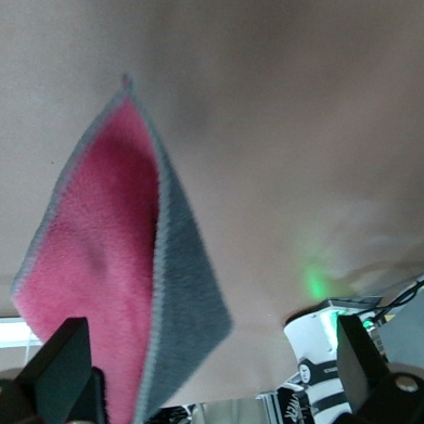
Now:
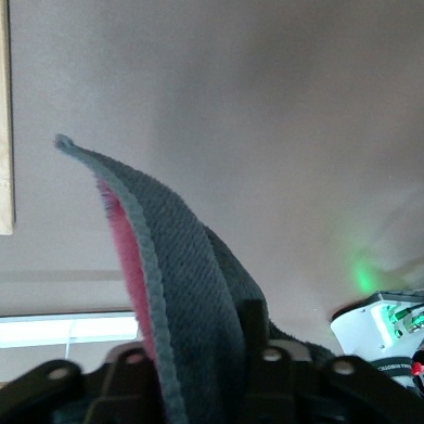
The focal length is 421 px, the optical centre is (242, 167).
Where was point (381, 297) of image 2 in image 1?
[330, 303]
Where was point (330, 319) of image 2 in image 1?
[283, 324]
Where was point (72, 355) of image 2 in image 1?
[31, 357]
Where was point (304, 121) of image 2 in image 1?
[253, 142]
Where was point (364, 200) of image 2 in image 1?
[311, 213]
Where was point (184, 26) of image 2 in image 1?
[145, 58]
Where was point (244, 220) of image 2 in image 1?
[200, 229]
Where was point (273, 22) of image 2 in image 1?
[224, 57]
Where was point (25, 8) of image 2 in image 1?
[1, 38]
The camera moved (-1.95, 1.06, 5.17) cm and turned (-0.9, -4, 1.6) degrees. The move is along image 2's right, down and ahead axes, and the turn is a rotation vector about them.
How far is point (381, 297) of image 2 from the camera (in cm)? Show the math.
Same point in image 1: (330, 303)
Lens distortion: small
Corrected for the turn = (330, 303) rotated by (0.9, 4, -1.6) degrees = (364, 295)
Parallax in x = 364 − 381 = -17 px
Pixels from centre = 364 − 242 = 122 px
Depth = (focal length × move right − pixels from centre × move ahead) ÷ parallax = (421 × (-1.95) − 122 × 5.17) ÷ (-17) = (-820.95 − 630.74) ÷ (-17) = -1451.69 ÷ (-17) = 85.4 cm
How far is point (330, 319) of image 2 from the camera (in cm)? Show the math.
Same point in image 1: (283, 324)
Lens distortion: small
Corrected for the turn = (283, 324) rotated by (0.9, 4, -1.6) degrees = (317, 316)
Parallax in x = 317 − 330 = -13 px
Pixels from centre = 317 − 242 = 75 px
Depth = (focal length × move right − pixels from centre × move ahead) ÷ parallax = (421 × (-1.95) − 75 × 5.17) ÷ (-13) = (-820.95 − 387.75) ÷ (-13) = -1208.7 ÷ (-13) = 93.0 cm
